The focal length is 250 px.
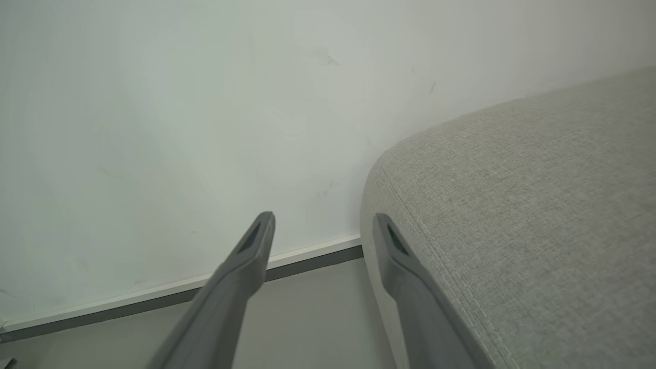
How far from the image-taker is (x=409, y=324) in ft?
0.231

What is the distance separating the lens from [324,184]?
49.9cm

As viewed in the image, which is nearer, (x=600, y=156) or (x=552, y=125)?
(x=600, y=156)

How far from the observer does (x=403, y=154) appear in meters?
0.282

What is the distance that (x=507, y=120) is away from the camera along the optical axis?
0.240 metres

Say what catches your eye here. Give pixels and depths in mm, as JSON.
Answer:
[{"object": "white wall", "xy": [205, 103], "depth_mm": 395}, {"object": "seat", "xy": [538, 205], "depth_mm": 153}, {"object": "baseboard", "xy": [171, 290], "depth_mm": 602}]

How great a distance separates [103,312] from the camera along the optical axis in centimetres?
63.0

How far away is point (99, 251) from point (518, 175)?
29.10 inches

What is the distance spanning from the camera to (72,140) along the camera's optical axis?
399 mm

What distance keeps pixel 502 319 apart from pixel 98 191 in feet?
2.038

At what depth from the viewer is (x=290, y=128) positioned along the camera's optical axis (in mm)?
432

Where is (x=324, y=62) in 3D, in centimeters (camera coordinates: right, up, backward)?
(-0.3, 22.0, -38.1)

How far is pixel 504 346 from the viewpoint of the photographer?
0.120 m

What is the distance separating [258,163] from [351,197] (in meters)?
0.199

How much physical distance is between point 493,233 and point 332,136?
337 millimetres

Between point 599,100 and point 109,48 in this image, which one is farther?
point 109,48

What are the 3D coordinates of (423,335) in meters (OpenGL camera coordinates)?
(0.024, -0.033, -0.062)
